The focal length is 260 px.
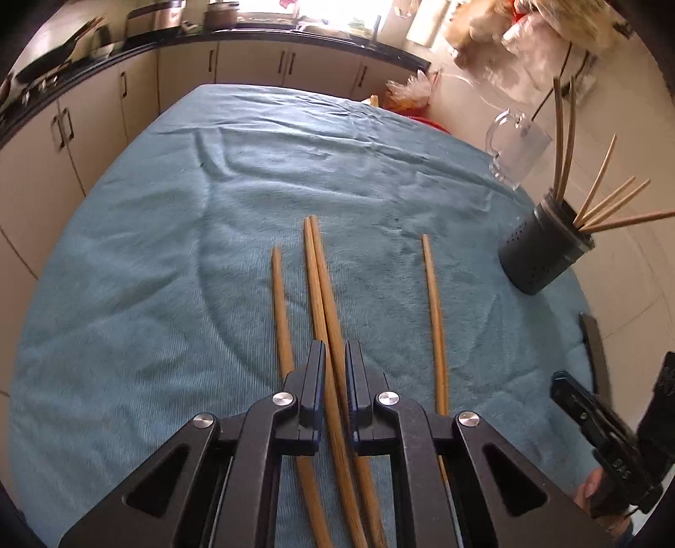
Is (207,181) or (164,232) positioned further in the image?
(207,181)

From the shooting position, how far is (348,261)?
189 mm

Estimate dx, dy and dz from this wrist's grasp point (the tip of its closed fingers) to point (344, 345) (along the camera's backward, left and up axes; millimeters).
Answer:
(-19, -5, -3)

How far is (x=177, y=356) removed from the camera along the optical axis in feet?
0.39

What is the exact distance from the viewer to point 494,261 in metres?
0.25

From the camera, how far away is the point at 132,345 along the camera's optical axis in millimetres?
112

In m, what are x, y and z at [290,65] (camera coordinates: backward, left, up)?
(-0.951, 0.223, 1.076)

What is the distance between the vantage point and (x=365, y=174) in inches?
10.33

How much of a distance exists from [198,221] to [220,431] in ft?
0.51

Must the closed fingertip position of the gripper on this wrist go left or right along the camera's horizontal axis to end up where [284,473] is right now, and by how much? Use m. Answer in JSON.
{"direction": "left", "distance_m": 0.026}

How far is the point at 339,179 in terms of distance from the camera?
245 millimetres

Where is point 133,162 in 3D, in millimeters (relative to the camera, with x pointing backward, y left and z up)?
(-188, 211, 123)

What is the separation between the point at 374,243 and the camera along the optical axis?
207mm

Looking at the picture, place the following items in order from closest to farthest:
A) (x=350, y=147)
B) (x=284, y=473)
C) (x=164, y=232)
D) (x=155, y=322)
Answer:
(x=284, y=473) → (x=155, y=322) → (x=164, y=232) → (x=350, y=147)

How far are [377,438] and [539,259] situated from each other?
251 mm

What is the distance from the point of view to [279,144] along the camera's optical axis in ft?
0.84

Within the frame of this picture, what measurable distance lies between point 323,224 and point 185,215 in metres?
0.11

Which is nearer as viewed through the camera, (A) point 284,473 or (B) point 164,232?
(A) point 284,473

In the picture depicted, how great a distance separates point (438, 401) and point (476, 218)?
239 millimetres

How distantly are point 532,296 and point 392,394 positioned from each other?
0.27 metres

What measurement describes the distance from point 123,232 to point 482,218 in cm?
38.5

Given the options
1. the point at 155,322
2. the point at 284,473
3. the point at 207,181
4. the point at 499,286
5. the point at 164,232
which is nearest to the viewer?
the point at 284,473

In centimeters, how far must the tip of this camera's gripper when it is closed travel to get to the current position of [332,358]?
1.8

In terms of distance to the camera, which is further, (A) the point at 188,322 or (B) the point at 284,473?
(A) the point at 188,322

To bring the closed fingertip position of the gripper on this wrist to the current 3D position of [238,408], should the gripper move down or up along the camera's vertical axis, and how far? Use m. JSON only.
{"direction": "down", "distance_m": 0.031}

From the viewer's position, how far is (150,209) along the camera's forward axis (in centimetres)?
16.5

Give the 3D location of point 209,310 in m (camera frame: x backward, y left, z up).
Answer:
(-0.140, 0.075, -0.018)
